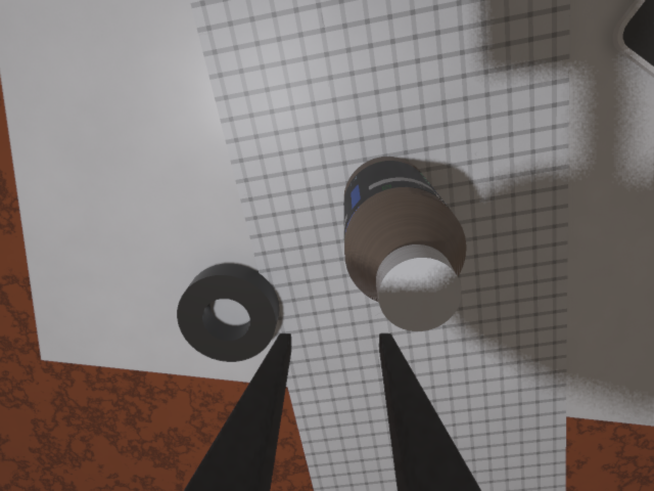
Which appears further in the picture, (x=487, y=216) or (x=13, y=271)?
(x=13, y=271)

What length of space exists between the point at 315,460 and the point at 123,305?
196 mm

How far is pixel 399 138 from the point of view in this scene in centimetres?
27.6

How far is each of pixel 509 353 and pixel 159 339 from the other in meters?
0.256

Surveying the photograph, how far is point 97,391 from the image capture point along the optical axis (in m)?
1.274

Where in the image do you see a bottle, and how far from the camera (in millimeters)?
(403, 243), 176 millimeters

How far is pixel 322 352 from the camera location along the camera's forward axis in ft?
1.091

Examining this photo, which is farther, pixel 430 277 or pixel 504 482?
pixel 504 482

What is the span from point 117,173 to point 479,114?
0.229 meters

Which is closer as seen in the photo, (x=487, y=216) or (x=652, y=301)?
(x=487, y=216)

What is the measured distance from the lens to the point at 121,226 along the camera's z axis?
0.305 metres

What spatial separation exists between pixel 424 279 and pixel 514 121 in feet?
0.519

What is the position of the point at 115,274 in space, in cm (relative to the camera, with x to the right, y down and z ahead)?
(-14.8, 2.0, 31.8)

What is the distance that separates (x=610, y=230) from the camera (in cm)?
29.5

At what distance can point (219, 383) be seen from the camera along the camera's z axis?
4.106 ft

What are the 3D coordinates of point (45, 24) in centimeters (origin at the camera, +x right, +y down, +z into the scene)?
(-16.2, -12.8, 26.1)

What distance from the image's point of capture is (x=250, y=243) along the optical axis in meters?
0.306

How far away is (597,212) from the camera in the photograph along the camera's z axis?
0.956 feet
